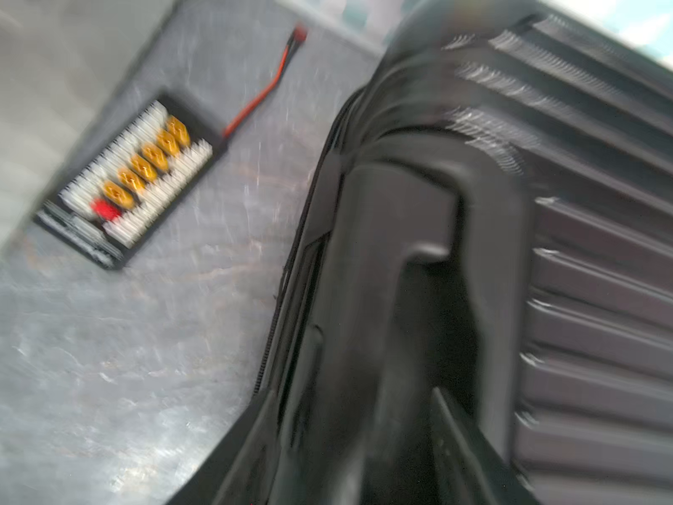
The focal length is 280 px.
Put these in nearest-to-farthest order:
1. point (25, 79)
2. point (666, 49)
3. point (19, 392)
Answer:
point (25, 79) → point (19, 392) → point (666, 49)

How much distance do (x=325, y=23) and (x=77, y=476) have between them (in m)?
0.46

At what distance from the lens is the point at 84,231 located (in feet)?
0.77

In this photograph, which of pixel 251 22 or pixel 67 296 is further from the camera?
pixel 251 22

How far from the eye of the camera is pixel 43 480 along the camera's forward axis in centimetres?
22.9

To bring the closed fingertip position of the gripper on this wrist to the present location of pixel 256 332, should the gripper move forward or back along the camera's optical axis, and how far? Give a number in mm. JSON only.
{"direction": "forward", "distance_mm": 180}

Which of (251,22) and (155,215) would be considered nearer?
(155,215)

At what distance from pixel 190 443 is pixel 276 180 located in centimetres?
23.8

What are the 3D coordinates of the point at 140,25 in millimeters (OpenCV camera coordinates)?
(-161, -175, 236)

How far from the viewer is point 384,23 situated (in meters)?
0.34

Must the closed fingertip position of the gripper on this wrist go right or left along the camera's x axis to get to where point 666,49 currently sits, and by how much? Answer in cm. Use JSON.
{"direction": "right", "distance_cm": 34.6}

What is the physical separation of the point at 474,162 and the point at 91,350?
30.9 cm

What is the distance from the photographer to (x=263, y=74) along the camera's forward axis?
0.30 meters

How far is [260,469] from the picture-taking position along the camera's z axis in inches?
3.27

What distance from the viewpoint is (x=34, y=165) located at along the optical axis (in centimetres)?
20.7

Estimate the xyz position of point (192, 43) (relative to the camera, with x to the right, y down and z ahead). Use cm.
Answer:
(-14.1, -19.3, 28.0)

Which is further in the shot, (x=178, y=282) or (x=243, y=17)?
(x=243, y=17)

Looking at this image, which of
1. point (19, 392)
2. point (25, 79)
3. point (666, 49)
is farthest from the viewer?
point (666, 49)

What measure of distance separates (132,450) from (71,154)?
23.2 centimetres

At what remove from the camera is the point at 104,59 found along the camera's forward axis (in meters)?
0.22

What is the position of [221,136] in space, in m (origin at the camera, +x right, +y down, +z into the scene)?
(-0.106, -0.101, 0.265)

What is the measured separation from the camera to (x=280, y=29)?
12.00 inches

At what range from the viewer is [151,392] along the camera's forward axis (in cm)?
25.1

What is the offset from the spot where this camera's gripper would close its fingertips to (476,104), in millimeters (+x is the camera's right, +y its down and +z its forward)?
(55, -107, 20)

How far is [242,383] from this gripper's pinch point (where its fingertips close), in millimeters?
207

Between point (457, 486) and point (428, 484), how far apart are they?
1.49 inches

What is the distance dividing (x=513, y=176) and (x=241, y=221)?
0.24 meters
